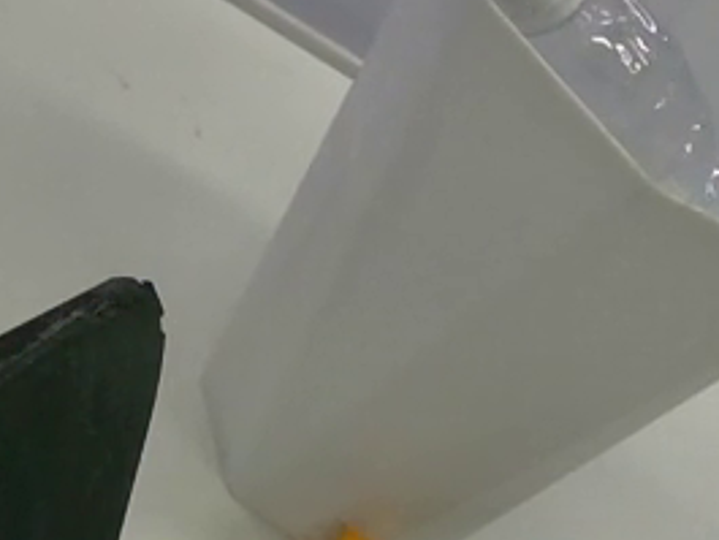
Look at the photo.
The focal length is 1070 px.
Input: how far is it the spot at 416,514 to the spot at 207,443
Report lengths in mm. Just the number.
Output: 112
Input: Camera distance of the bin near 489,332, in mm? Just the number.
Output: 368
